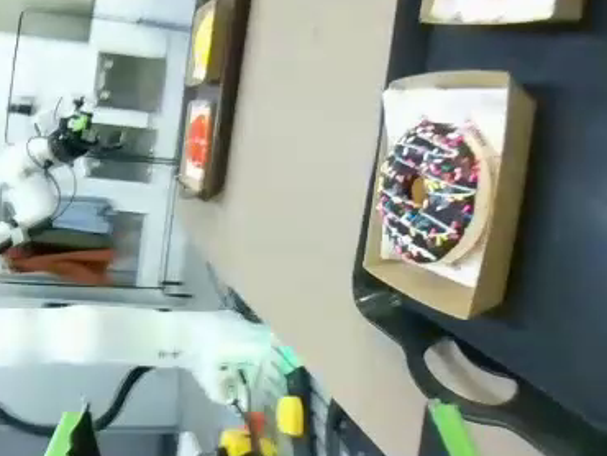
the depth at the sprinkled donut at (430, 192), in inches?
Measured from the camera, the sprinkled donut at (430, 192) is 14.7 in away.

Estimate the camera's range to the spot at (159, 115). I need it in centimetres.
The estimated depth of the spot at (159, 115) from the camera is 415.8 cm.

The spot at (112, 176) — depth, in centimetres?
The camera sees the spot at (112, 176) at a depth of 412.4 cm.

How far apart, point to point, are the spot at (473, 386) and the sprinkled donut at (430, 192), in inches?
The vector from the spot at (473, 386) to the sprinkled donut at (430, 192) has a length of 4.9 in.

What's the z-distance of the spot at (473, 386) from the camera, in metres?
The spot at (473, 386) lies at roughly 0.357 m from the camera.

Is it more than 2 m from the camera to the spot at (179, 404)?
yep

